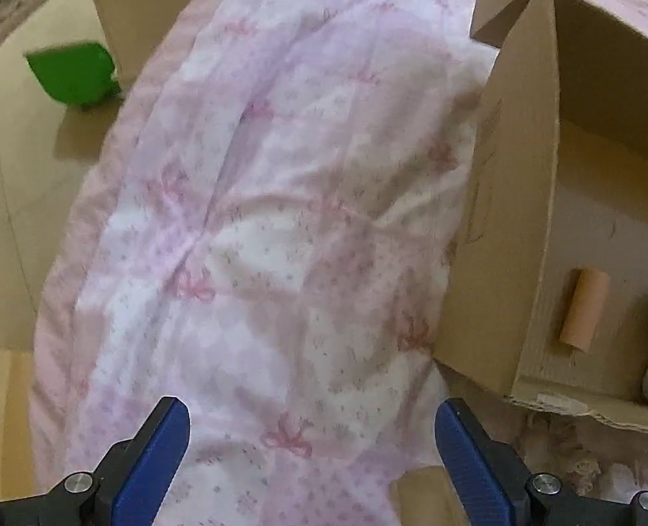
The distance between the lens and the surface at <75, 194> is 83.5 cm.
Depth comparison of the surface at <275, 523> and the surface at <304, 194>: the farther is the surface at <304, 194>.
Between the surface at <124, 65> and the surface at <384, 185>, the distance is 86.2 cm.
